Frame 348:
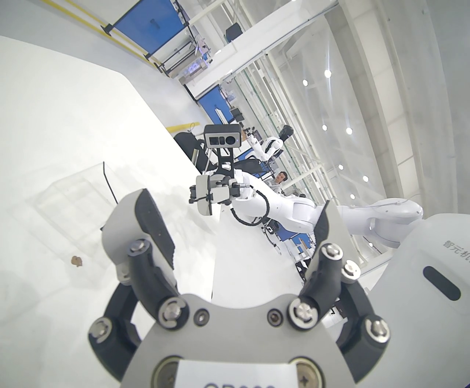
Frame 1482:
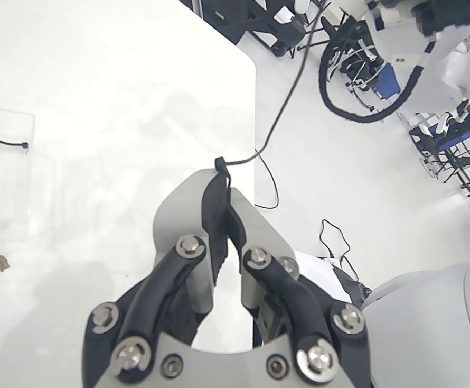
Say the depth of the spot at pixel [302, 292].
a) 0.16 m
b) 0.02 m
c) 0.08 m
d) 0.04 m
c)
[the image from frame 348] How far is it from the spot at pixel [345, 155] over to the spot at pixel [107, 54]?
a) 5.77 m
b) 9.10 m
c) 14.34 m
a)
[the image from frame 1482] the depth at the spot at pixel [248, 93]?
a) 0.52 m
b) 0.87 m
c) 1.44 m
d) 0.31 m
a)
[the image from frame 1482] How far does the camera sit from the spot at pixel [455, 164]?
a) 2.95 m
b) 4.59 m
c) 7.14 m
b)
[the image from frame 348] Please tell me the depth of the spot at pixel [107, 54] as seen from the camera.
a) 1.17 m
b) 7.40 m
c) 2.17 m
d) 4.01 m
c)
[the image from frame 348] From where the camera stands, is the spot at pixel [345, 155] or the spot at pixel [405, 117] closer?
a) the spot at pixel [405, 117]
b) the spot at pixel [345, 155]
a)
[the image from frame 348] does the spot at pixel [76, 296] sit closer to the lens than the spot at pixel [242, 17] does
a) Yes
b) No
a)
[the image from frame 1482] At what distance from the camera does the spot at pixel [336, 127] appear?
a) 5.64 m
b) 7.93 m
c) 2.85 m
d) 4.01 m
c)
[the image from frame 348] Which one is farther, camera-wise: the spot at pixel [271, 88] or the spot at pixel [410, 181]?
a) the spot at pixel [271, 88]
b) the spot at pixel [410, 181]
a)
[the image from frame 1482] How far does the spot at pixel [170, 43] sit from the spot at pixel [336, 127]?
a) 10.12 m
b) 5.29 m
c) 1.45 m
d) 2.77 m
d)
